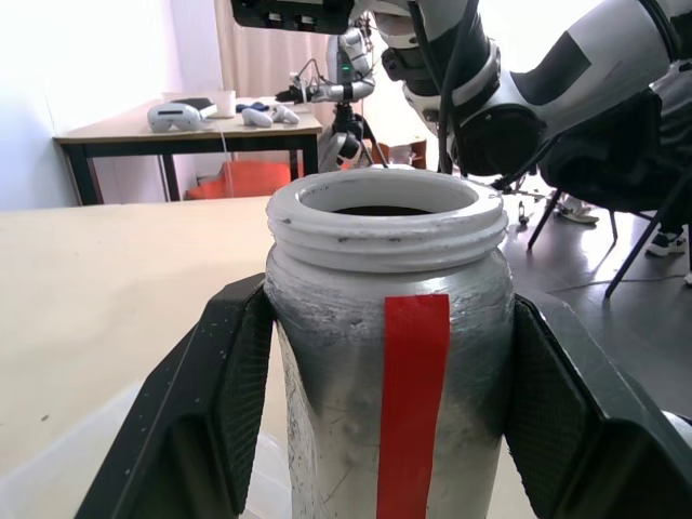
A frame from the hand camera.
### Tell me whether the spot at pixel x=484, y=149 is closer to the camera than the spot at pixel x=291, y=198. (Y/N)
N

### Order the spot at pixel x=479, y=41 and the spot at pixel x=497, y=237 by distance to the camera: which is closest?
spot at pixel x=497, y=237

### Guess how far the spot at pixel x=464, y=188 is from the lens. (Unit: centimeters) Just the number.
8.7

### Give the depth of the spot at pixel x=401, y=408 relative to the camera. (Unit: centimeters) Just the number.
7.0

